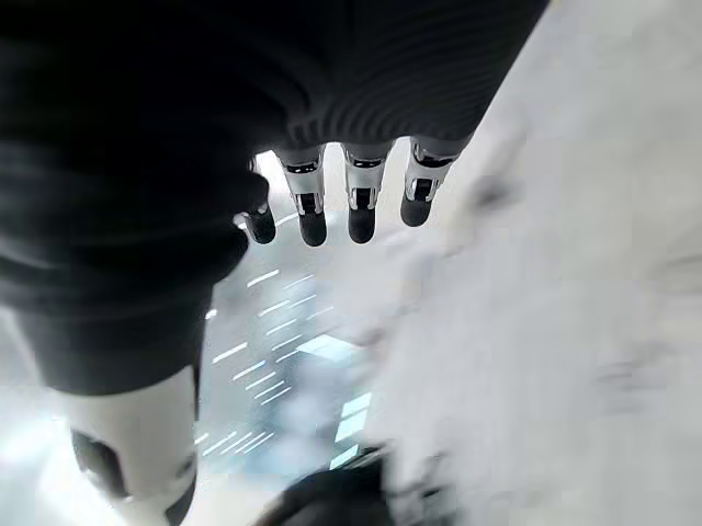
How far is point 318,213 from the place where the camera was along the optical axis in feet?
0.569

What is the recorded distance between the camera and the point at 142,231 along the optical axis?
1.78 inches

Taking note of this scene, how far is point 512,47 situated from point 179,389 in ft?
0.304

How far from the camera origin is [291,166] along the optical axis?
118mm

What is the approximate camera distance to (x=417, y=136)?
0.327ft

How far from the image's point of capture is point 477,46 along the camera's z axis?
64mm

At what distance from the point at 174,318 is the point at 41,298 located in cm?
2.0

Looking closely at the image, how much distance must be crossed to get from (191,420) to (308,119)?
0.070 meters

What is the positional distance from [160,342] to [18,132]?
34 millimetres

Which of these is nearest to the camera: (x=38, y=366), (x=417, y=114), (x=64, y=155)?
(x=64, y=155)

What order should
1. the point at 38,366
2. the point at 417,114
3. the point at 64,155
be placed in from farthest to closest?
the point at 417,114
the point at 38,366
the point at 64,155

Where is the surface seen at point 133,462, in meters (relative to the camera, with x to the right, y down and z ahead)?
(-0.038, 0.035, 0.066)

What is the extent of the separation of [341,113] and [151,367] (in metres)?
0.063

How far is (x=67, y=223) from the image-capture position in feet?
0.145

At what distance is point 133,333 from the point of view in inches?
2.02

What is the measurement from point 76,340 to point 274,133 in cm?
4.8

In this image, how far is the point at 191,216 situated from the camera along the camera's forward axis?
4.9 centimetres

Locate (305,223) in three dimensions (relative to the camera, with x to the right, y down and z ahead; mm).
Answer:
(-15, -29, 175)

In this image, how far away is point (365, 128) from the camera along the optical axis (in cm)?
8.4

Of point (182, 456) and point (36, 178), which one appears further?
point (182, 456)

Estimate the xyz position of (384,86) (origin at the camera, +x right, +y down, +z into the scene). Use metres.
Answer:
(0.010, -0.039, 0.069)

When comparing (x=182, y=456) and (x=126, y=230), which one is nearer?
(x=126, y=230)

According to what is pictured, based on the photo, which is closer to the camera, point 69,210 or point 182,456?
point 69,210
